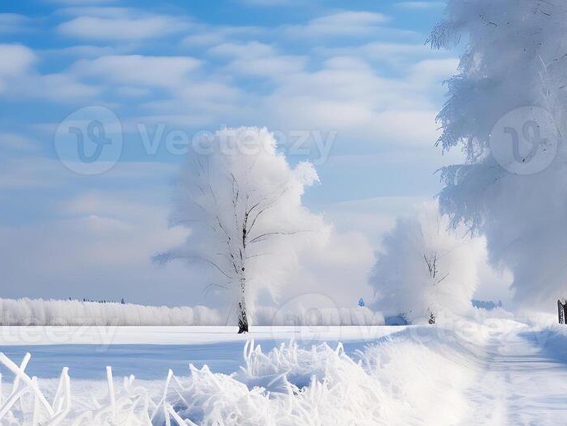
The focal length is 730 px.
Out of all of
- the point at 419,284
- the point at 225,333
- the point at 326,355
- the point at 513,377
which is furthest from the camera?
the point at 419,284

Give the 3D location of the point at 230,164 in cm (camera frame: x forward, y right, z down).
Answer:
(3587, -244, -238)

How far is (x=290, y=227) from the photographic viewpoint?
3613 cm

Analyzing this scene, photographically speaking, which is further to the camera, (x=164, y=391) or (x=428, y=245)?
(x=428, y=245)

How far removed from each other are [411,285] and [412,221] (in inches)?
193

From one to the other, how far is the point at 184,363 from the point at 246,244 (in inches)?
854

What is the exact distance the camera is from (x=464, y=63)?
19.7 meters

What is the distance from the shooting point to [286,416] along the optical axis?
5.38 m

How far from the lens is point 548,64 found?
1561 cm

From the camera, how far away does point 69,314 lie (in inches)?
1514

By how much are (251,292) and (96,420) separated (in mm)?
32388

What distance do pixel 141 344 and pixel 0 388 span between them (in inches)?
732

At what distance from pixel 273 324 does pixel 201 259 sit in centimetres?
1142

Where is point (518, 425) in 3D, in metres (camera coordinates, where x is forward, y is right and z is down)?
(7.32, 2.40, 2.17)

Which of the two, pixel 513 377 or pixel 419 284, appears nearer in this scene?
pixel 513 377

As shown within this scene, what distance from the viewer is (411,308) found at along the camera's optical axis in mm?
52487

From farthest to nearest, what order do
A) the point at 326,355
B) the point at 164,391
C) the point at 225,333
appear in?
the point at 225,333 > the point at 326,355 > the point at 164,391

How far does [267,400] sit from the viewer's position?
213 inches

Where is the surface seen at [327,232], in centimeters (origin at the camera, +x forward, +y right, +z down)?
(3784, 236, 97)

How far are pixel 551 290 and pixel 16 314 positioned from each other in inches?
1026

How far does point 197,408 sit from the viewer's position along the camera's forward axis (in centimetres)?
543

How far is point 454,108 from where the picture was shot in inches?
752
